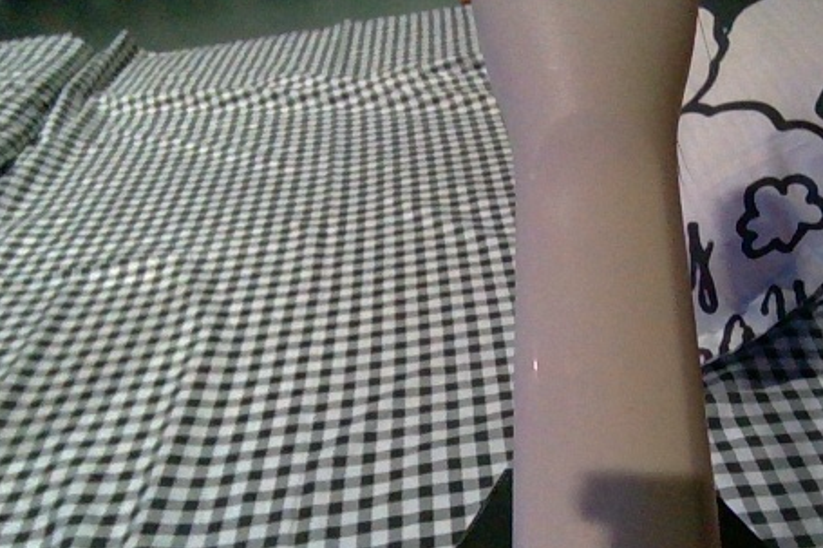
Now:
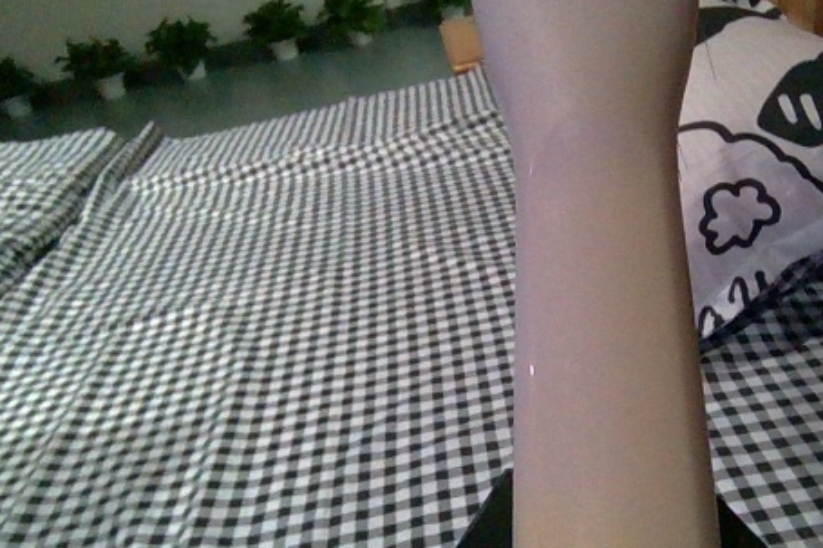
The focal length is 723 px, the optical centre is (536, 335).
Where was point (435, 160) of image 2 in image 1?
[435, 103]
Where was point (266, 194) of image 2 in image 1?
[247, 127]
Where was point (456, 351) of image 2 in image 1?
[449, 338]
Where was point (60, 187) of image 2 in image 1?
[18, 100]
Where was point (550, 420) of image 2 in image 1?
moved
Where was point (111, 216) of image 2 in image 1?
[73, 138]
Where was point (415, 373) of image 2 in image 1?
[401, 360]
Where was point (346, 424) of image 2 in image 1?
[321, 416]
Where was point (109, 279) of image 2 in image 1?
[67, 214]
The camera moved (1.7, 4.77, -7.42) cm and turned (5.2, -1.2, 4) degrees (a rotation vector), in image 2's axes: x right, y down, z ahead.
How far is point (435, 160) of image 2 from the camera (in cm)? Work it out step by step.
Match in image 1: (435, 103)
Lens distortion: small
Corrected for the turn = (435, 103) rotated by (-5.2, 1.2, -4) degrees = (439, 181)
Shift in y = 181 - 160 = 21 px
Pixels from centre = 181 - 335 = -154 px
Depth = (focal length × move down - pixels from centre × move ahead) / shift = (723 × 4.77 - (-154) × (-7.42)) / 21 = (3448.71 - 1142.68) / 21 = 2306.03 / 21 = 109.8 cm
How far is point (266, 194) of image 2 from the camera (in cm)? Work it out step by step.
Match in image 1: (247, 127)
Lens distortion: small
Corrected for the turn = (247, 127) rotated by (-5.2, 1.2, -4) degrees = (259, 217)
Shift in y = 217 - 194 = 23 px
Pixels from centre = 217 - 335 = -118 px
Depth = (focal length × move down - pixels from centre × move ahead) / shift = (723 × 4.77 - (-118) × (-7.42)) / 23 = (3448.71 - 875.56) / 23 = 2573.15 / 23 = 111.9 cm
